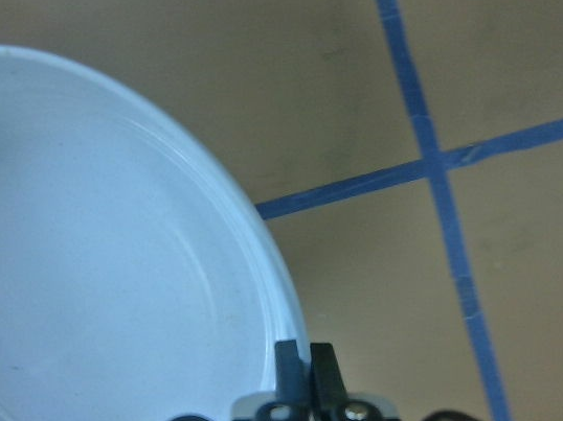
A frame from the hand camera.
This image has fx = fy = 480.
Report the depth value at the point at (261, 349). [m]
0.181 metres

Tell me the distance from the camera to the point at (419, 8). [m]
0.237 metres

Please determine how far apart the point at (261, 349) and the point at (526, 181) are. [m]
0.162 metres

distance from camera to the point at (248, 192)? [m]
0.265 metres

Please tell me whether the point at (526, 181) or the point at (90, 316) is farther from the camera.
the point at (526, 181)

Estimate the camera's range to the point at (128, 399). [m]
0.202 metres

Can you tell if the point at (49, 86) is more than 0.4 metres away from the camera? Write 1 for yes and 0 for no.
0

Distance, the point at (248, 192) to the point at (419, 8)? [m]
0.128 metres

